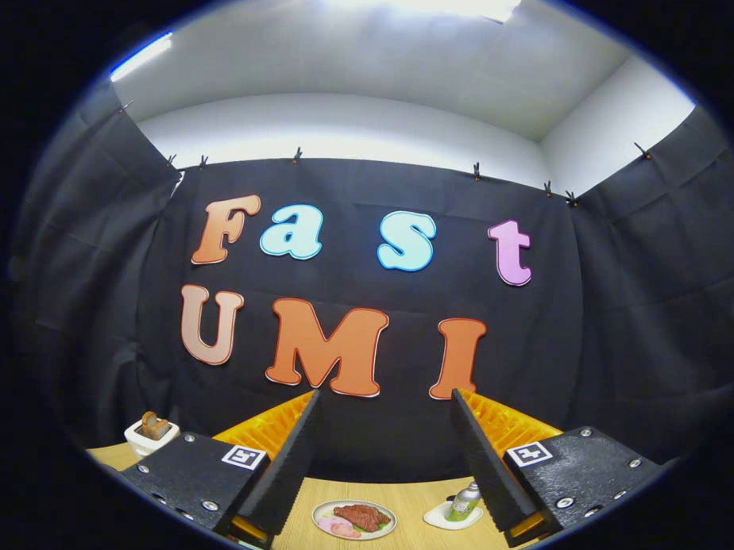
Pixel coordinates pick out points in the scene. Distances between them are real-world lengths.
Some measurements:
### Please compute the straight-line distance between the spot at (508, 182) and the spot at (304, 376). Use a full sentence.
The actual distance between the spot at (508, 182) and the spot at (304, 376) is close to 1250 mm.

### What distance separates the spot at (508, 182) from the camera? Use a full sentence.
The spot at (508, 182) appears at a camera distance of 1023 mm.

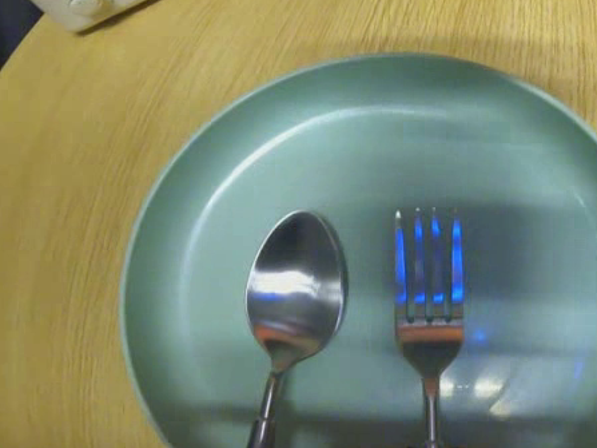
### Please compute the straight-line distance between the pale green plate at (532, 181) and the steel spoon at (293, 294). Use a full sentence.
The actual distance between the pale green plate at (532, 181) and the steel spoon at (293, 294) is close to 111 mm.

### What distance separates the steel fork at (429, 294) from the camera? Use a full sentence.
The steel fork at (429, 294) appears at a camera distance of 153 mm.

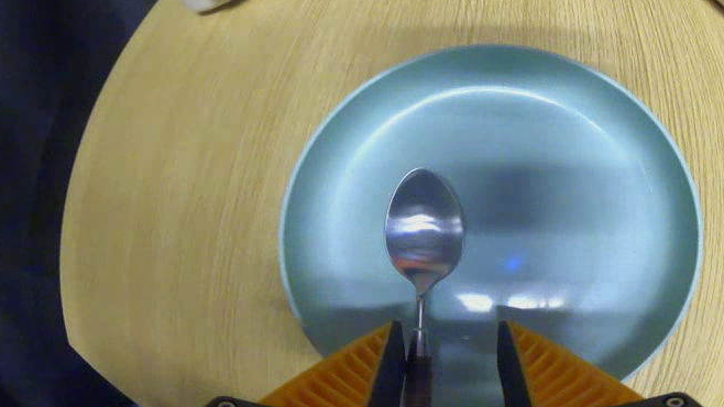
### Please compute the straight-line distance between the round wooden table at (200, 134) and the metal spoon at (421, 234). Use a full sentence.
The actual distance between the round wooden table at (200, 134) and the metal spoon at (421, 234) is close to 201 mm.

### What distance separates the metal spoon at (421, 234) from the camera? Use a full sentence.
The metal spoon at (421, 234) appears at a camera distance of 180 mm.

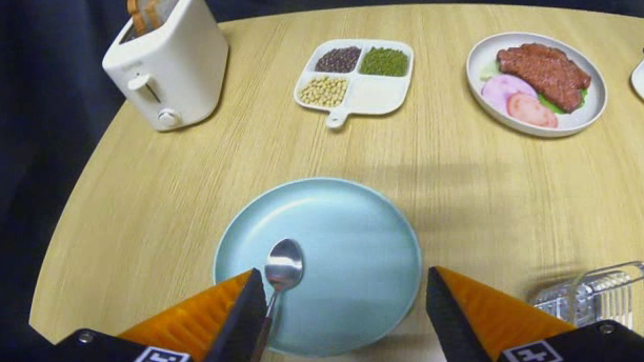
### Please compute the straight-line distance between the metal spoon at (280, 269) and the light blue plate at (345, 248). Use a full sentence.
The actual distance between the metal spoon at (280, 269) and the light blue plate at (345, 248) is close to 73 mm.

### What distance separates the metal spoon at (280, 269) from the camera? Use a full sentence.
The metal spoon at (280, 269) appears at a camera distance of 351 mm.

